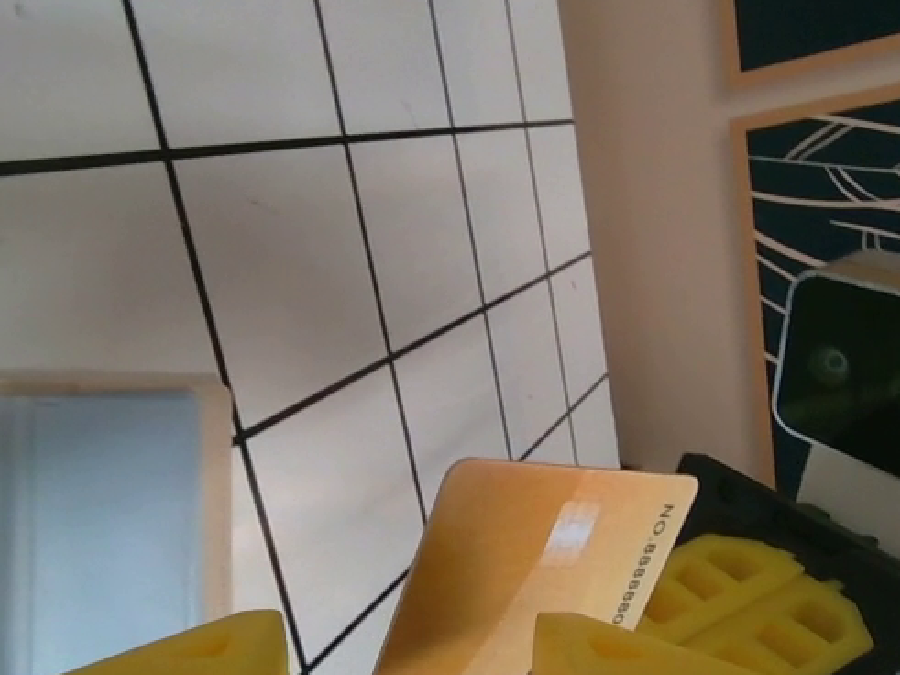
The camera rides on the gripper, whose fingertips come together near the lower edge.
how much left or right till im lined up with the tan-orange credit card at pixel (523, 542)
Approximately 1.6 cm to the right.
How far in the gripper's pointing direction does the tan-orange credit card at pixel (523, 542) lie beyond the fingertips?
1.4 cm or so.
